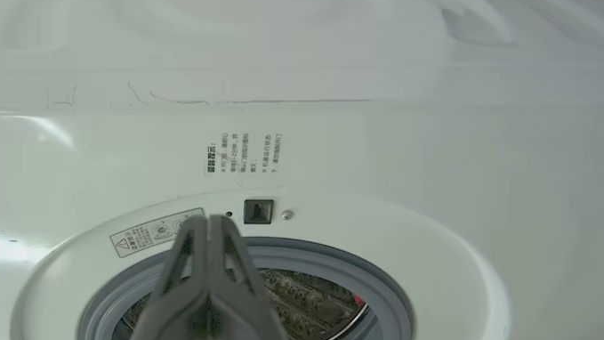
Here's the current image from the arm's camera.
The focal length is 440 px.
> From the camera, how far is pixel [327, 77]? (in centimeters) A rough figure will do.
30 cm
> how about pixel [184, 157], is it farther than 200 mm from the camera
Yes
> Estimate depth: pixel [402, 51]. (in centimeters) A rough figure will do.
36 cm
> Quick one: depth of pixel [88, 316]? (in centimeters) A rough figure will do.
38 cm
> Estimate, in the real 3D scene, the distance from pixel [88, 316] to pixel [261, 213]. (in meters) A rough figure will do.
0.20 m
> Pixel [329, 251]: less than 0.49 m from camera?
Yes
